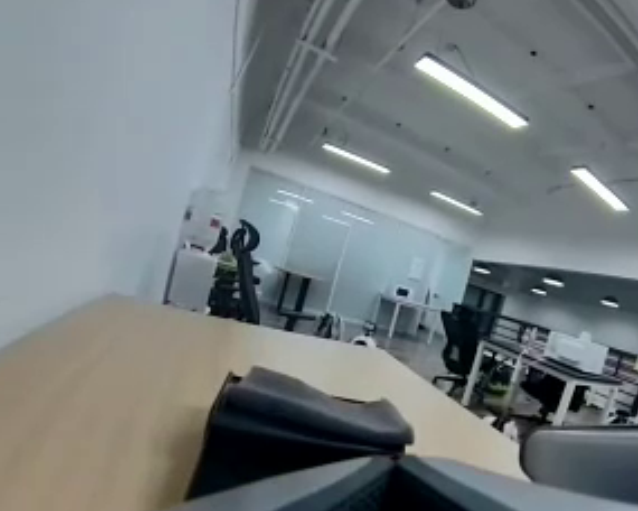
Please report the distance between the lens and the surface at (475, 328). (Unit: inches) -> 125.2 inches
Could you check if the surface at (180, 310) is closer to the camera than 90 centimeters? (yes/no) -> No
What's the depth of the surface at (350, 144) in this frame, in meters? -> 5.428 meters
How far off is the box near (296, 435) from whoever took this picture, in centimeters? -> 40.1 centimeters
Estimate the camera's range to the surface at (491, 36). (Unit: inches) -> 110.4 inches
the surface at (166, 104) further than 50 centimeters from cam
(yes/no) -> Yes
